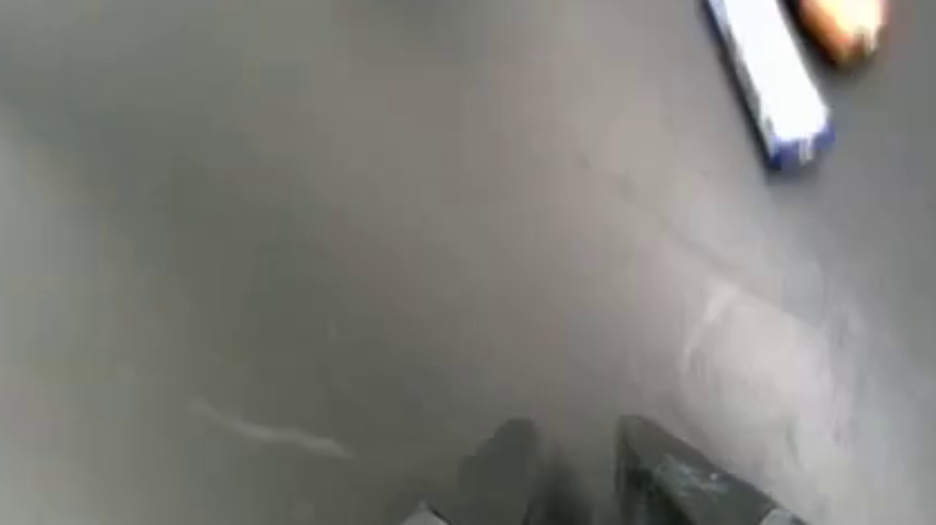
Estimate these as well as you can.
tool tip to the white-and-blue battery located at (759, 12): 8.1 centimeters
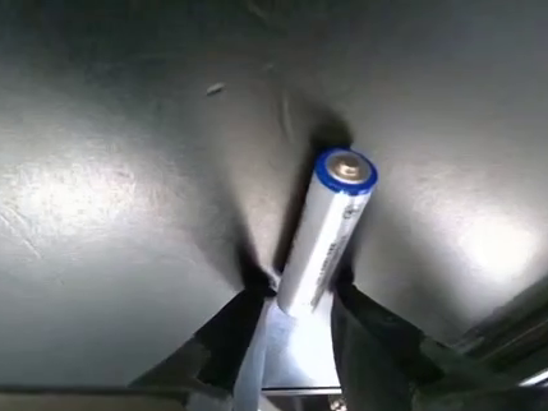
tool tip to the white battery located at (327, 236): 3.2 centimeters
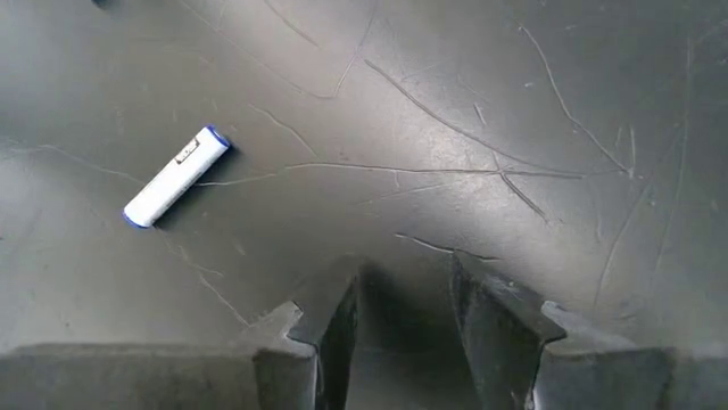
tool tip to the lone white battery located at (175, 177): 8.3 centimeters
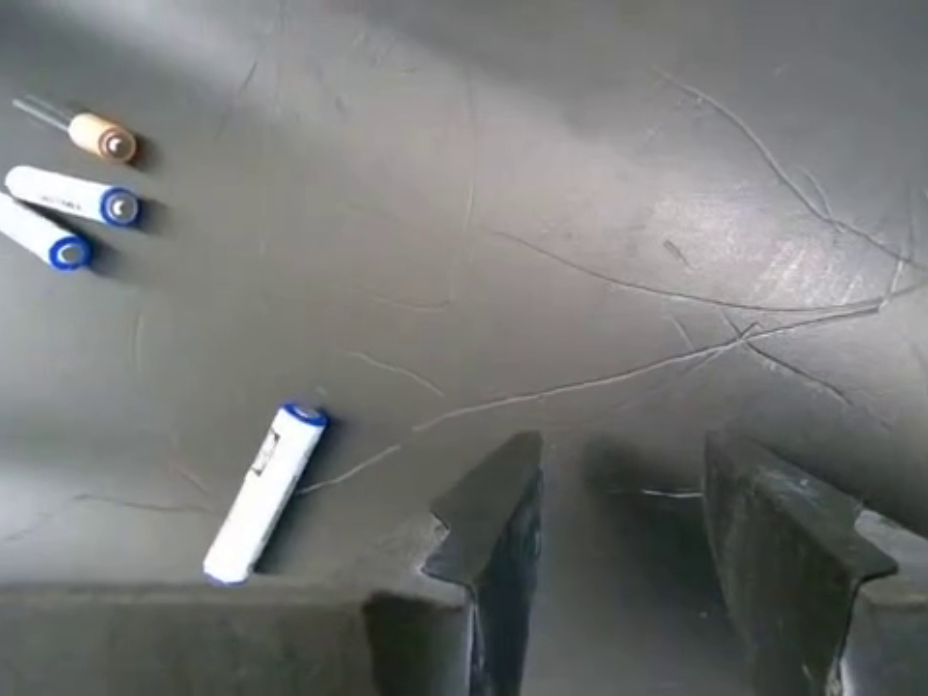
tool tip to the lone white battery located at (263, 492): 8.2 centimeters
